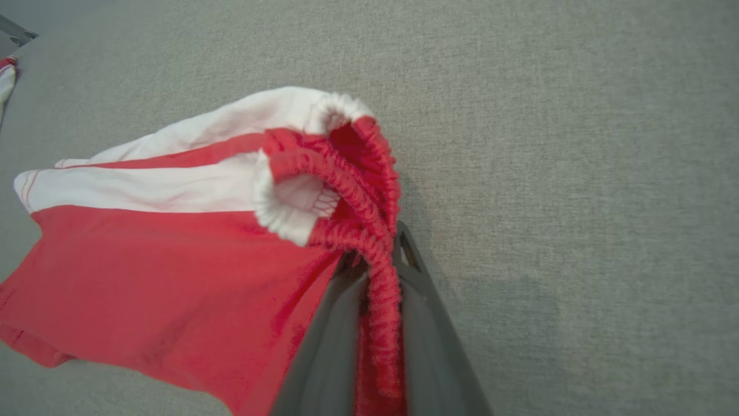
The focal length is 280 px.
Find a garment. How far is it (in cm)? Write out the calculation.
Location: (201, 223)
Edges: (199, 116), (201, 390)
Apparent span = √((201 - 199)² + (390 - 116)²) = 274 px
Actual span ≈ 15.3 cm
Depth = focal length · actual span / apparent span = 280 · 15.3 / 274 = 15.6 cm
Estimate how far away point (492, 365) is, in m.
0.122
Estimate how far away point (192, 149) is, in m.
0.170
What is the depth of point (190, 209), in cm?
16.2
